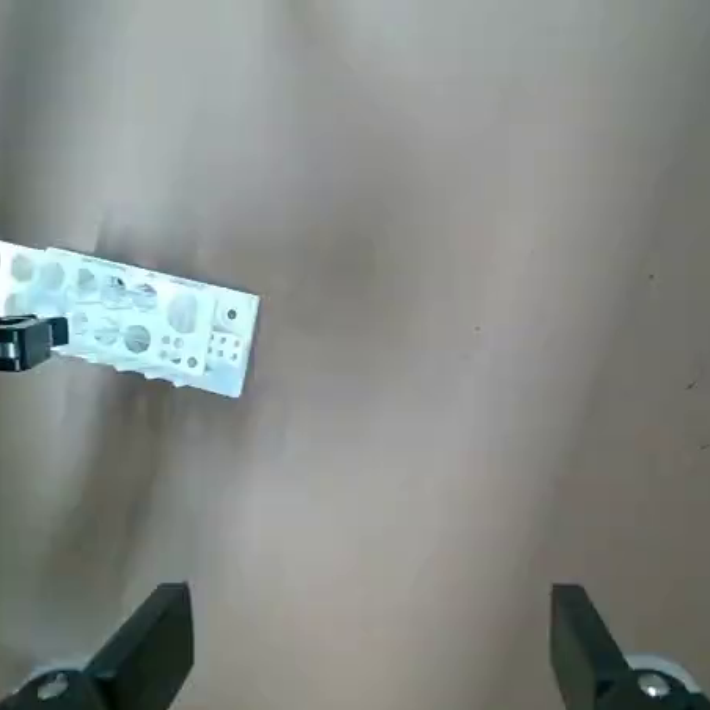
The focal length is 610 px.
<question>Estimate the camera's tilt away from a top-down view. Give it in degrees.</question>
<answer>13°</answer>
